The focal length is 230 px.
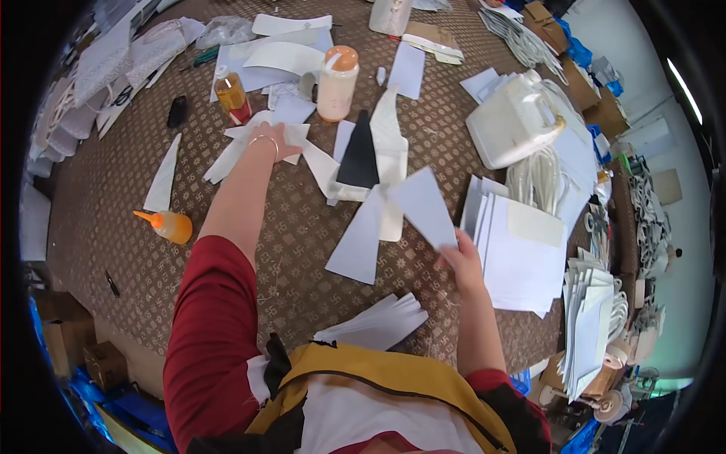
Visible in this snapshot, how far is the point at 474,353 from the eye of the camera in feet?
1.13

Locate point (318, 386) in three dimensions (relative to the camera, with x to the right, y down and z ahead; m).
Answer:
(-0.059, 0.176, 0.199)

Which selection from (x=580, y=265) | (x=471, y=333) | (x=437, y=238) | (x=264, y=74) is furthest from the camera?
(x=580, y=265)

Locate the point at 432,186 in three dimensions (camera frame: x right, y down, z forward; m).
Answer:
(0.123, -0.078, 0.482)

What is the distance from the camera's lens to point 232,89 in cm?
38.0

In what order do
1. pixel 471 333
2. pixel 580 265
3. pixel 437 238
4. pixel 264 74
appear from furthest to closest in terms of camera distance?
pixel 580 265
pixel 264 74
pixel 437 238
pixel 471 333

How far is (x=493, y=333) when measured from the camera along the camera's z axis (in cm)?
35.7

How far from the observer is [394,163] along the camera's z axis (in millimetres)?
559

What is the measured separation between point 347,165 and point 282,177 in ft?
0.51

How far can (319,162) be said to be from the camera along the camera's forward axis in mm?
521

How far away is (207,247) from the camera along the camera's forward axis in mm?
212

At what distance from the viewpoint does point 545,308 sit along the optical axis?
0.59 metres

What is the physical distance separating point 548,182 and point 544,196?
4.7 centimetres

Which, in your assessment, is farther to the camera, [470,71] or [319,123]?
[470,71]

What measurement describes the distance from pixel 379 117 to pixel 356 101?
0.271 ft

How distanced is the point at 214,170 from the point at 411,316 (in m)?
0.57

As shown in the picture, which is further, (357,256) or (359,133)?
(359,133)

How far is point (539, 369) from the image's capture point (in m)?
1.24

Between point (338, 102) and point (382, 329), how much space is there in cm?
50.8

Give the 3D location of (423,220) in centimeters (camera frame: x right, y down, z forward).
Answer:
(10.4, -0.4, 48.1)

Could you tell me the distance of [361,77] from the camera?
0.61 metres

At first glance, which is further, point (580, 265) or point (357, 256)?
point (580, 265)

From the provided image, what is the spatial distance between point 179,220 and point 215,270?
276 millimetres
